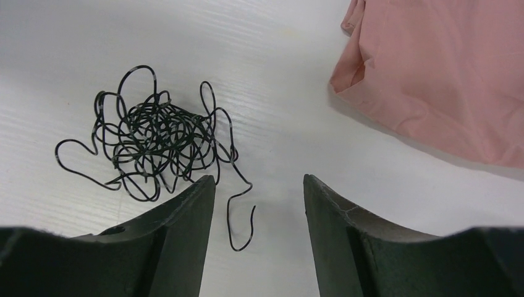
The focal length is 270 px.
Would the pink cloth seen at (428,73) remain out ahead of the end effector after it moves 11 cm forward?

No.

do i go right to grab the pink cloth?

Yes.

